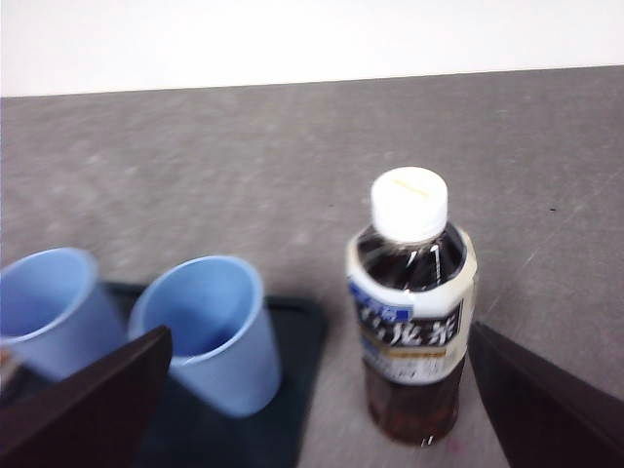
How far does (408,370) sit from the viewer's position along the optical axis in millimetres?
221

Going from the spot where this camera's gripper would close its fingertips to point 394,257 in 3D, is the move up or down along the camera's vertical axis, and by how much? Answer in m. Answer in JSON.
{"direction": "up", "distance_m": 0.019}

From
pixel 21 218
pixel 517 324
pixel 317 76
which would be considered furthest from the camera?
pixel 317 76

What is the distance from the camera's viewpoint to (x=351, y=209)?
47.3cm

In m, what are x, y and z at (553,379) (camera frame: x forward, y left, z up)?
(0.088, -0.047, -0.029)

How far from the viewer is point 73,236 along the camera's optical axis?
1.677 feet

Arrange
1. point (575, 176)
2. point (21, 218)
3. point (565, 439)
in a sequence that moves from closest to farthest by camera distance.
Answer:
point (565, 439)
point (575, 176)
point (21, 218)

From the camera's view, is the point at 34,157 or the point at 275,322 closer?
the point at 275,322

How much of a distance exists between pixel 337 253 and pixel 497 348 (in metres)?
0.328

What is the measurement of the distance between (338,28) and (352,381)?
1.600ft

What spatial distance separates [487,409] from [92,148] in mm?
671

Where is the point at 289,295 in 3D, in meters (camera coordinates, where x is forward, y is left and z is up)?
(0.405, 0.028, -0.059)

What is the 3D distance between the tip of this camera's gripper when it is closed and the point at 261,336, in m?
0.170

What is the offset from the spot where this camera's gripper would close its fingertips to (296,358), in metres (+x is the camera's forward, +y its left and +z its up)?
(0.231, 0.019, -0.072)

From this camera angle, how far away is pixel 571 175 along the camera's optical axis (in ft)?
1.498

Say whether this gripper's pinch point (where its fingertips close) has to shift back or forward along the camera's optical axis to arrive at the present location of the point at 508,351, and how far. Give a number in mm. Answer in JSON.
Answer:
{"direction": "back", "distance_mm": 21}

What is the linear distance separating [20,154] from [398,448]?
673 mm

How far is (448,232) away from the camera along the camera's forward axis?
0.624 feet

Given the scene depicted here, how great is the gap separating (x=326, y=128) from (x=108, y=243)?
11.93 inches

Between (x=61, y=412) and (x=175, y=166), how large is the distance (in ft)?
1.758

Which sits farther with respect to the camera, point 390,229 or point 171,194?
point 171,194

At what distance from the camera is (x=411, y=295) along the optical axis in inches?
7.21

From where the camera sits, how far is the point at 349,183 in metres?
0.502

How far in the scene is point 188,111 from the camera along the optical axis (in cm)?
67.9

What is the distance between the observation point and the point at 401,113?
1.921ft

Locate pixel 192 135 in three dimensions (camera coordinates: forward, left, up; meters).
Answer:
(0.628, 0.181, 0.139)

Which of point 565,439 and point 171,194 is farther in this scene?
point 171,194
